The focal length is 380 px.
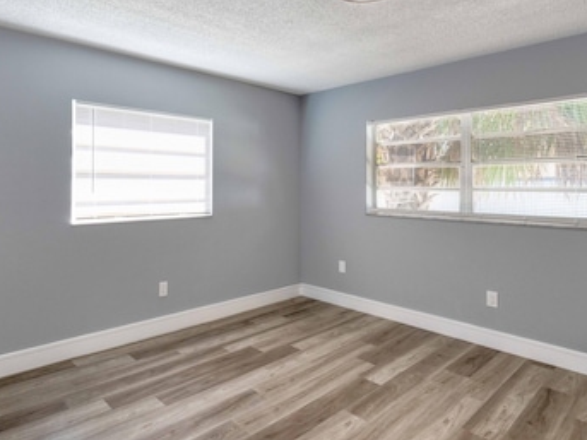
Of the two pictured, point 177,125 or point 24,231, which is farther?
point 177,125

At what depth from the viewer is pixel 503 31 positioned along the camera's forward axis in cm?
281

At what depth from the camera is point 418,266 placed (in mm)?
3838

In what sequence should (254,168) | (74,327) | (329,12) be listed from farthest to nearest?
(254,168)
(74,327)
(329,12)

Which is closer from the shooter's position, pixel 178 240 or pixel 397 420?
pixel 397 420

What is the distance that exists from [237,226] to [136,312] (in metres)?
1.30

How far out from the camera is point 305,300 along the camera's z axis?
15.1 ft

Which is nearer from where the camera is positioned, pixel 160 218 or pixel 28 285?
pixel 28 285

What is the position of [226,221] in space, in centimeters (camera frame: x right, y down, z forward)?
(-73, 0, 390)

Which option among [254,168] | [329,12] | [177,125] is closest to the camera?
[329,12]

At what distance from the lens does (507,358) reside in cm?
328

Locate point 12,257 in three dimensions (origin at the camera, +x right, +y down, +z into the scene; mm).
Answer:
(-1982, 256, 2500)

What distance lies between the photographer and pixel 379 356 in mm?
3167

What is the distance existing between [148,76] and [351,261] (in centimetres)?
278

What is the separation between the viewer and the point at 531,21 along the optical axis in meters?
2.65

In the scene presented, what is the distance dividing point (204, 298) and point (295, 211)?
154 centimetres

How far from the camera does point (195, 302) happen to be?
3.68m

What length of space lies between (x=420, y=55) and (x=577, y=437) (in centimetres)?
274

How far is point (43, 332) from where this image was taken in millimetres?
2693

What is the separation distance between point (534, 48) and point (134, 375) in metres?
3.86

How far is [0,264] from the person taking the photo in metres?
2.45

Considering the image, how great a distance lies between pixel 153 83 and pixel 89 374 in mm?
2355

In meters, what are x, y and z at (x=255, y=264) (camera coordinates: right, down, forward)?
(-0.46, 0.46, 4.23)
